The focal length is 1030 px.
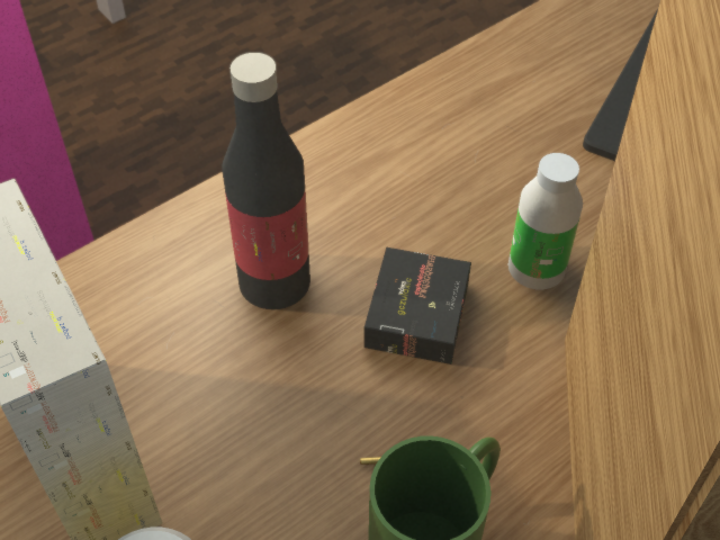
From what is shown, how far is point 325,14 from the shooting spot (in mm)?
2530

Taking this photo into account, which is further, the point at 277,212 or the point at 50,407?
the point at 277,212

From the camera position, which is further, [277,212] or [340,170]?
[340,170]

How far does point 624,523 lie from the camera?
57.1cm

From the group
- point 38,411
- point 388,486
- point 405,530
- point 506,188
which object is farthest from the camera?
point 506,188

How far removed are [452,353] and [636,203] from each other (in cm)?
24.4

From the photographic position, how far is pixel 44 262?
0.603 meters

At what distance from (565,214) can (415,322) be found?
0.142 m

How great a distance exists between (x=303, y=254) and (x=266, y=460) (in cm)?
16.3

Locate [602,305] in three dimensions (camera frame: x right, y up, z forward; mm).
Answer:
(159, -23, 677)

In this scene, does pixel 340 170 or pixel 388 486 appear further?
pixel 340 170

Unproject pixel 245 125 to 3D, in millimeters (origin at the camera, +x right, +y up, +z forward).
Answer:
(-78, 99, 703)

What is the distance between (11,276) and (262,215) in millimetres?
207

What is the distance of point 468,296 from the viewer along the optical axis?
85.2 cm

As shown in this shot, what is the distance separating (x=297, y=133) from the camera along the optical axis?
0.970m

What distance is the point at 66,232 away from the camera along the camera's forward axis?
194.9 cm

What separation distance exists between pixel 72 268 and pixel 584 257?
1.425 ft

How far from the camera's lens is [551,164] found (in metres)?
0.778

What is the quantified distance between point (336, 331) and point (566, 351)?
183 millimetres

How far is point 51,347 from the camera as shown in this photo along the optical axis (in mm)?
567

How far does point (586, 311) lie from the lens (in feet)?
2.409

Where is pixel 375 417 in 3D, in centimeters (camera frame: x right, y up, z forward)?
(1.2, -11.2, 78.1)

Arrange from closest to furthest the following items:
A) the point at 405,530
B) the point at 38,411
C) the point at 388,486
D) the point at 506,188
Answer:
the point at 38,411
the point at 388,486
the point at 405,530
the point at 506,188
